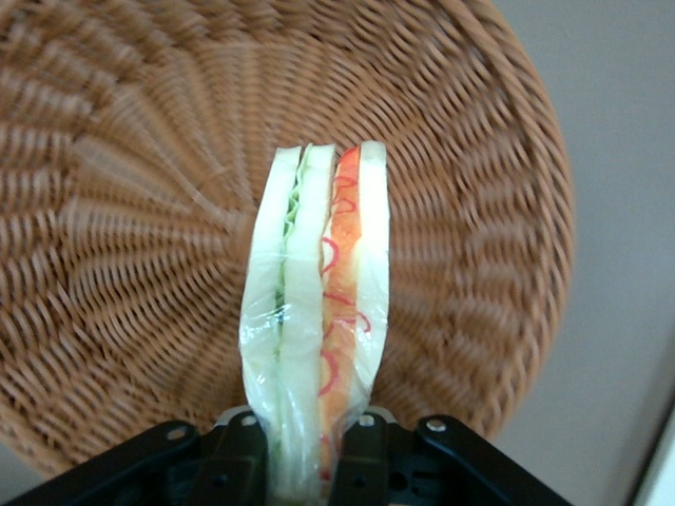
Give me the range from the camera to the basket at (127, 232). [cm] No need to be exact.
22 cm
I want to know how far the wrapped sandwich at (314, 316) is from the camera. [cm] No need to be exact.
13 cm
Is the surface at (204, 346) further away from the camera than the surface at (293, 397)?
yes
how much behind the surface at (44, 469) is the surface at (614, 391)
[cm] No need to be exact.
7 cm
